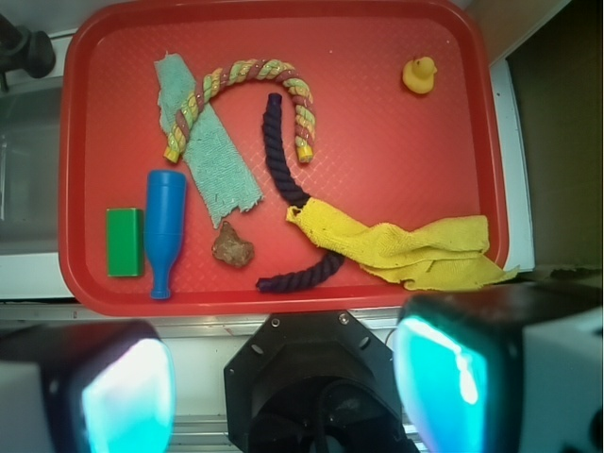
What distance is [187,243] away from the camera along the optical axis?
0.292 m

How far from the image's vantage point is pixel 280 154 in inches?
11.49

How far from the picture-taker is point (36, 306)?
29.7 centimetres

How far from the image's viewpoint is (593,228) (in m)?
0.240

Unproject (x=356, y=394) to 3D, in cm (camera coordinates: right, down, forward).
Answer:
(4.5, 10.6, 19.8)

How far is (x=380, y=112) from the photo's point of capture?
30.2 centimetres

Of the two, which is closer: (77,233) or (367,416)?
(367,416)

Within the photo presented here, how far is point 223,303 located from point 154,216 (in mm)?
97

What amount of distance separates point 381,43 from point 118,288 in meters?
0.354

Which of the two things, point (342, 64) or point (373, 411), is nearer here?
point (373, 411)

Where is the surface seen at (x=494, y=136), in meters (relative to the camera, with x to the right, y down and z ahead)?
(0.200, -0.091, 0.288)

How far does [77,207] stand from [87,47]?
163 millimetres

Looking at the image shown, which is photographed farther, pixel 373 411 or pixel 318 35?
pixel 318 35

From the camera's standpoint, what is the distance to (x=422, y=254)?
27.7 centimetres

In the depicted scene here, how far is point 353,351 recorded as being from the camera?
271 mm

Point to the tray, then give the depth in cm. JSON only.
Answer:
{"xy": [419, 75], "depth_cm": 29.2}

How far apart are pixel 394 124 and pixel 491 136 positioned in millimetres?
93

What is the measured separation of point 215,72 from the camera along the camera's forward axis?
0.294m
